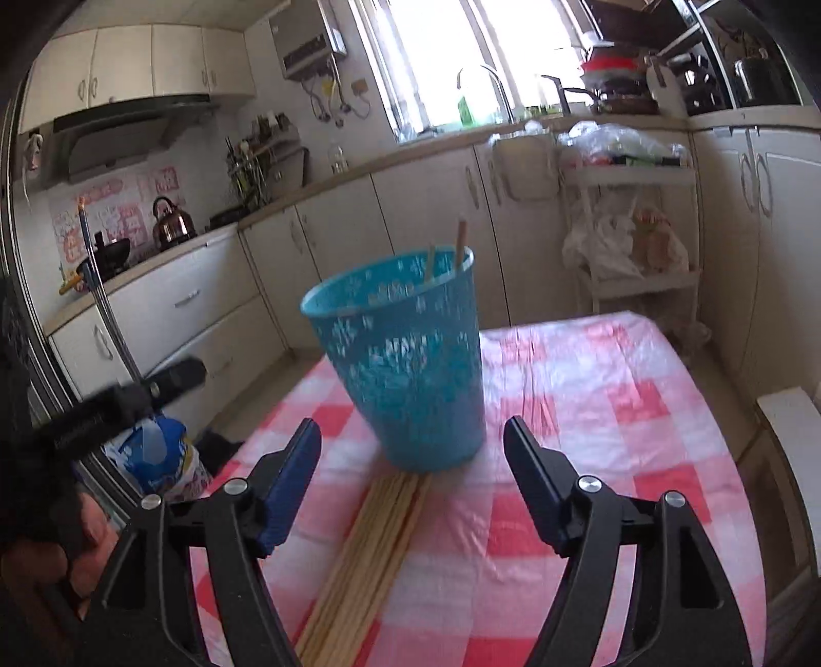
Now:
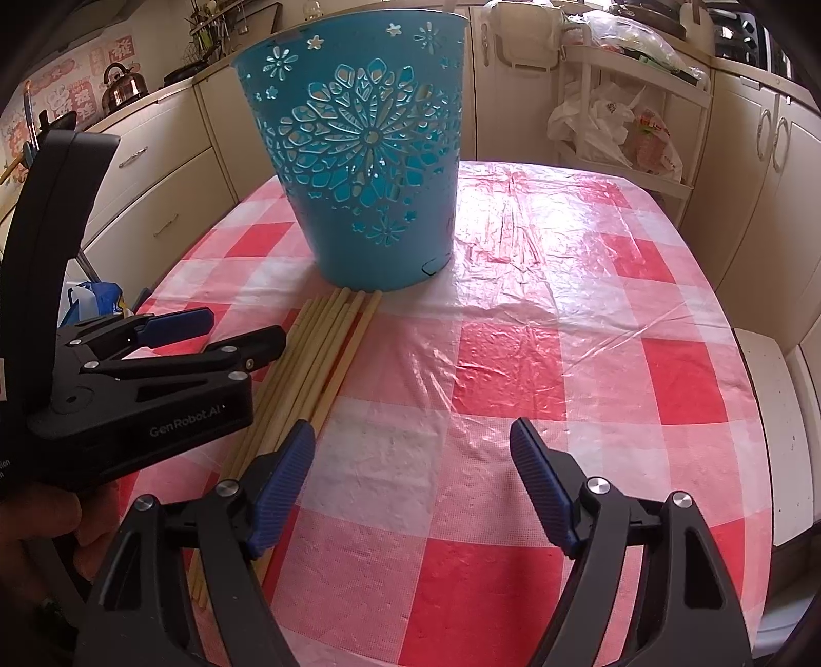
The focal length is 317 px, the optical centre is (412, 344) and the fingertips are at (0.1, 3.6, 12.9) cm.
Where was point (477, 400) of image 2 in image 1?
[504, 548]
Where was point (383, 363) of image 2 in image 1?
[437, 527]
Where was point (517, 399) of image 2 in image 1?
[534, 545]
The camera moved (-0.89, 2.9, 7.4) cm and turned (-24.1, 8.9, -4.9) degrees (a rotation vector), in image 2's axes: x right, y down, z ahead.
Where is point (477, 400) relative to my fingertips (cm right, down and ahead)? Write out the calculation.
Same point in image 1: (504, 548)
Lens distortion: too large to triangulate
Depth ~ 14.3 cm
Right of the camera = (x - centre x) * depth / focal length = (477 - 412) * 14.3 / 317 = 2.9 cm
Down from the camera = (y - centre y) * depth / focal length = (400 - 344) * 14.3 / 317 = 2.5 cm
Offset = (right, down, depth) - fingertips = (2.9, 2.5, 14.3) - (0.1, 3.6, 12.9) = (2.8, -1.1, 1.4) cm
Between the fingers? no
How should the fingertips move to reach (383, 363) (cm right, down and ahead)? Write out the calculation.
Same point in image 1: (437, 527)
Lens distortion: too large to triangulate
Depth ~ 16.3 cm
Right of the camera = (x - centre x) * depth / focal length = (383 - 412) * 16.3 / 317 = -1.5 cm
Down from the camera = (y - centre y) * depth / focal length = (363 - 344) * 16.3 / 317 = 1.0 cm
Offset = (right, down, depth) - fingertips = (-1.5, 1.0, 16.3) - (0.1, 3.6, 12.9) = (-1.6, -2.6, 3.4) cm
Between the fingers? no
